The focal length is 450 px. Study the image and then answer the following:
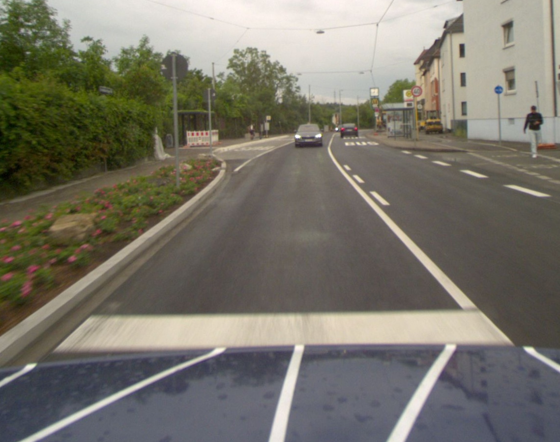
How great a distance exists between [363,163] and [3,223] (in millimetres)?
11347

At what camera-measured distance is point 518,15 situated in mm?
21347

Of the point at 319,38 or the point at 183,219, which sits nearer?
the point at 183,219

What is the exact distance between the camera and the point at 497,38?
23969 mm

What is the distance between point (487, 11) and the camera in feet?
81.2

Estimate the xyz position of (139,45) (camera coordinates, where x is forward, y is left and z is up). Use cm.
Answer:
(2977, 974, 1213)

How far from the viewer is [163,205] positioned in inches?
346

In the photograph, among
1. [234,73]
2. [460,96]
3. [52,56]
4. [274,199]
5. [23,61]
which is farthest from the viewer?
[234,73]

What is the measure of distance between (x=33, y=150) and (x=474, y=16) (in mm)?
27286

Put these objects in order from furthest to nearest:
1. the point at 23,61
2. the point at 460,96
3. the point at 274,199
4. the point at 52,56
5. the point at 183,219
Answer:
1. the point at 460,96
2. the point at 23,61
3. the point at 52,56
4. the point at 274,199
5. the point at 183,219

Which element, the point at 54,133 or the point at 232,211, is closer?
the point at 232,211

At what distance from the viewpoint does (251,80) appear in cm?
6622

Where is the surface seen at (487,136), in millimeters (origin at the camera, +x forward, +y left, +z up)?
(27099, -13108, 5282)

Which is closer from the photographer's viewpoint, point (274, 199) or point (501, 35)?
point (274, 199)

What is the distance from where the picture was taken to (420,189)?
1007 cm

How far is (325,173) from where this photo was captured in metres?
13.7

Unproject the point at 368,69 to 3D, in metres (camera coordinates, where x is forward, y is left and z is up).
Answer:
(42.63, -8.94, 15.10)

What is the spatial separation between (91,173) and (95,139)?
141 cm

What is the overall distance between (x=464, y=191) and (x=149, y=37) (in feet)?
87.9

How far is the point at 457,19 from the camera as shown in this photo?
131ft

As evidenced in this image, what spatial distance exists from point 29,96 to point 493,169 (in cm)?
1261

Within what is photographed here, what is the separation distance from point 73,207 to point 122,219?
2379mm

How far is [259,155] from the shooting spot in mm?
22743
